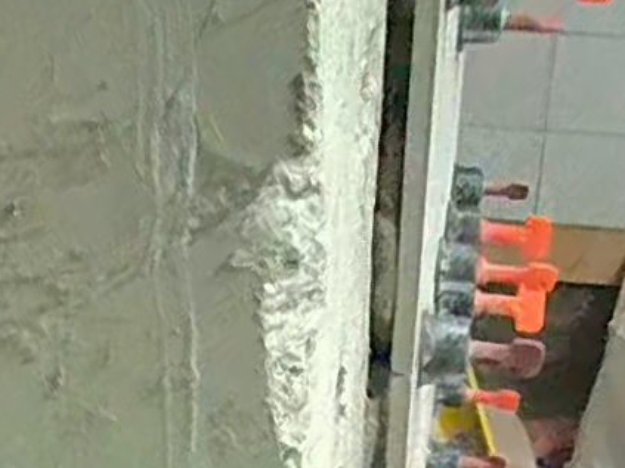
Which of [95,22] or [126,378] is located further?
[126,378]

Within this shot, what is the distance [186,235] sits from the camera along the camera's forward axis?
217 millimetres

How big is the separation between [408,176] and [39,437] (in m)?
0.15

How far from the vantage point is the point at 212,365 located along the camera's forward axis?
0.23 meters

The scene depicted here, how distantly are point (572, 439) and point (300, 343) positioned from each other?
4.255 ft

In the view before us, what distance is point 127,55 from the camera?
0.21 m

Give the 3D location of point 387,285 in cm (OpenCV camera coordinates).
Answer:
(2.8, 1.9, 34.3)

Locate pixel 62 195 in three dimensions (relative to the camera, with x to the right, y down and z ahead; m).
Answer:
(-0.057, -0.009, 0.220)

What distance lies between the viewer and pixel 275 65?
7.85 inches

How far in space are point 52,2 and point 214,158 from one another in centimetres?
4.7

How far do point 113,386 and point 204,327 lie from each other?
0.100 feet

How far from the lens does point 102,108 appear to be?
211 millimetres

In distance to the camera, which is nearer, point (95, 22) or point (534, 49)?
point (95, 22)

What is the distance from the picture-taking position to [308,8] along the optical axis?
19.5 centimetres

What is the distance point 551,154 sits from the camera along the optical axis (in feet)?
5.16

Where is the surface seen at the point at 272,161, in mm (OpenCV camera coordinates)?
(-9, -16, 207)

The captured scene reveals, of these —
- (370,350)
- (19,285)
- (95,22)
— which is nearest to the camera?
(95,22)

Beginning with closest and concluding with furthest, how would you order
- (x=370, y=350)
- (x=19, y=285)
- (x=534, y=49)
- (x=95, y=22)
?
1. (x=95, y=22)
2. (x=19, y=285)
3. (x=370, y=350)
4. (x=534, y=49)

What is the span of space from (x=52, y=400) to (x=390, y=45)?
0.16 meters

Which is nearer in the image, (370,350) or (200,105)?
(200,105)

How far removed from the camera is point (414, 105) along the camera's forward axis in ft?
1.06

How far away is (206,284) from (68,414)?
0.175ft

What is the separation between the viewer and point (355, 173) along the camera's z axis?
331mm
